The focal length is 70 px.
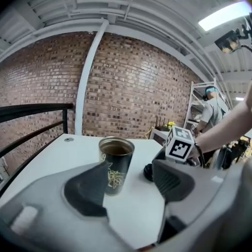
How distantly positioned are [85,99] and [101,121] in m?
0.416

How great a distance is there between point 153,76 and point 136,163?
4.454 ft

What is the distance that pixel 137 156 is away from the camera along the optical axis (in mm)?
411

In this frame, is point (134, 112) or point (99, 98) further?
point (134, 112)

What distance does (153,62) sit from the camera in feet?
3.374

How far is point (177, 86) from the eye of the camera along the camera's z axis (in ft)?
4.079

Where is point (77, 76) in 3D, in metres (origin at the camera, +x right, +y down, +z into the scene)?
(-0.737, -0.758, 0.880)

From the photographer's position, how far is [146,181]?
0.823ft

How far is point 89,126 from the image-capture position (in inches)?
43.63

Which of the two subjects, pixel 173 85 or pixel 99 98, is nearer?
pixel 99 98

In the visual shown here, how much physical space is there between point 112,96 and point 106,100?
12.4cm

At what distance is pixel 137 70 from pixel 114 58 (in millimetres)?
403

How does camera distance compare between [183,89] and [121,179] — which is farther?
[183,89]

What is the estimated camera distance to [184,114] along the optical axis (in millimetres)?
1458

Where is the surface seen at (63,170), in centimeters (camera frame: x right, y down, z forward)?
(-24.7, 17.4, 21.5)

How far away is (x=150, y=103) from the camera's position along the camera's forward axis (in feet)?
4.000

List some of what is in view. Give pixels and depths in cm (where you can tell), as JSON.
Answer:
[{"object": "person", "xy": [213, 110]}, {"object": "cup", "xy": [116, 164], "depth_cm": 13.6}]

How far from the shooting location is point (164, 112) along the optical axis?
52.42 inches
